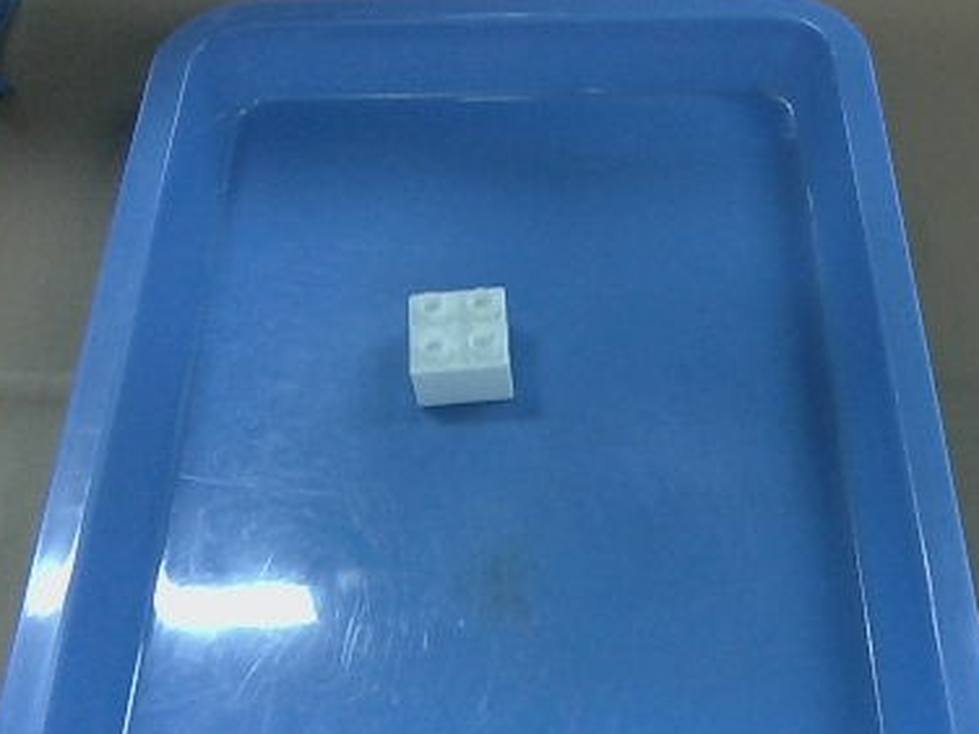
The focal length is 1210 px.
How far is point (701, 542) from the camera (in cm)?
38.1
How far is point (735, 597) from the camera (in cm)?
37.1
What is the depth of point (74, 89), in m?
0.485
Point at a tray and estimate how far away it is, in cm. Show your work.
Location: (347, 638)
Opposite edges: (58, 467), (940, 440)
Span in the image = sqrt((940 - 58)^2 + (467 - 440)^2) = 882 px
Actual span: about 26.4 cm
Distance from the camera = focal length * actual span / span in the image = 1210 * 26.4 / 882 = 36.2 cm
